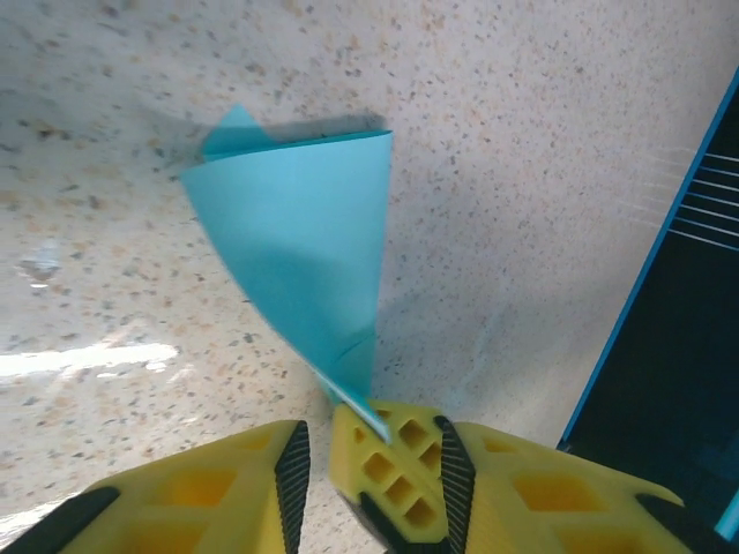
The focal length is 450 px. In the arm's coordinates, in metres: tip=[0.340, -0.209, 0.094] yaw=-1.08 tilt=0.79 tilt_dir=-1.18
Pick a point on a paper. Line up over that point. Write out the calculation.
Paper: pixel (306, 242)
Where the gripper would land: (191, 288)
Error right in the picture ~ 0.044 m
Error up in the picture ~ 0.002 m
Picture right, in the arm's axes = (cos(yaw), sin(yaw)) = (cos(-1.08), sin(-1.08)) = (0.471, -0.882)
Picture up, in the arm's axes = (-sin(yaw), cos(yaw)) = (0.882, 0.471)
Move = error right * picture right + error up * picture up = 0.044 * (0.471, -0.882) + 0.002 * (0.882, 0.471) = (0.022, -0.038) m
Goal = tip + move = (0.340, -0.209) + (0.022, -0.038) = (0.362, -0.247) m
Distance to move = sqrt(0.022**2 + (-0.038)**2) = 0.044 m
Lined up before the move (within 0.02 m)? 0.044 >= 0.02, so no
